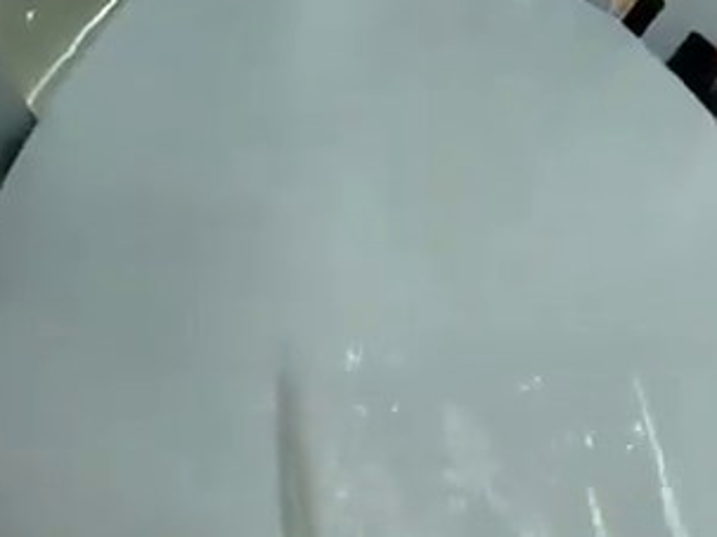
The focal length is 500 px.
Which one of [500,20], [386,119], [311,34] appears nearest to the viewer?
[386,119]

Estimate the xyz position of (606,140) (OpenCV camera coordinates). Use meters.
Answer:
(0.267, -0.149, 0.490)

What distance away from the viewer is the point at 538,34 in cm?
68.7

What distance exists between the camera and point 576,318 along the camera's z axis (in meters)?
0.28

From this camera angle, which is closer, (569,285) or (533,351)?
(533,351)

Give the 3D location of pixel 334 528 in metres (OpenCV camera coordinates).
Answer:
(-0.010, 0.092, 0.161)

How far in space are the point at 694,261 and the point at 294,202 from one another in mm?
375

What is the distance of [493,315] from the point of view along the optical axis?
0.26 metres

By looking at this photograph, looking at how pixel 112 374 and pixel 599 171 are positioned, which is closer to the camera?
pixel 112 374

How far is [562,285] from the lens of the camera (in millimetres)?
292

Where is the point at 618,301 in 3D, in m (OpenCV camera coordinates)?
(0.175, 0.019, 0.306)

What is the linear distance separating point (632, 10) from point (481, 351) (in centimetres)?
379.2

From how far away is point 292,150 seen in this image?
0.29 meters

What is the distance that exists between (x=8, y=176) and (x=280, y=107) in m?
0.17

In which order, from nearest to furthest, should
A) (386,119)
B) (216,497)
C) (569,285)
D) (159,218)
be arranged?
(216,497) < (159,218) < (569,285) < (386,119)

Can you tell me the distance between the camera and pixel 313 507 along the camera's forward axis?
0.16m

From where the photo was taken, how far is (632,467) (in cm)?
21.9

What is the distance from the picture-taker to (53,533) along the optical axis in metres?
0.13

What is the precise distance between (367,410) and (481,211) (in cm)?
16.6

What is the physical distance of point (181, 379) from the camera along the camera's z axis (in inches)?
7.07

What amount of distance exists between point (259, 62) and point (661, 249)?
363mm

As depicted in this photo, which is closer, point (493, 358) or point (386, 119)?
point (493, 358)
